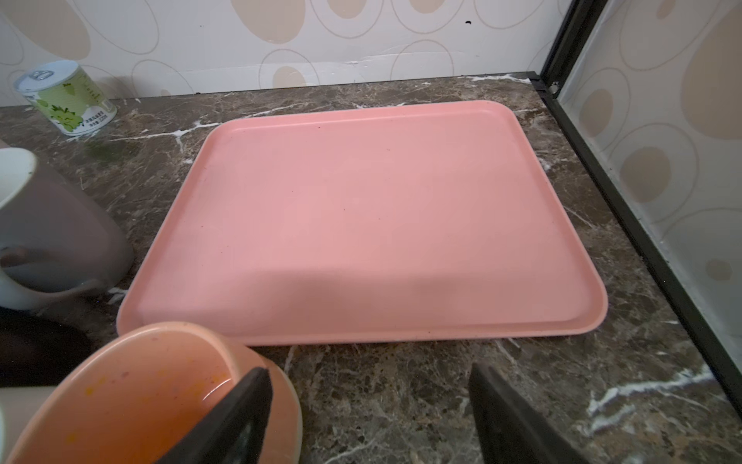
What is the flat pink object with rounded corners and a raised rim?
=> It is an empty tray.
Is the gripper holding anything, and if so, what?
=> It isn't holding anything, as the space between its two dark fingers is empty.
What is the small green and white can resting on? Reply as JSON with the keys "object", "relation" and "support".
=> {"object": "small green and white can", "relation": "on", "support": "dark marbled countertop"}
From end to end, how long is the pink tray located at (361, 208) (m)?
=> 0.380 m
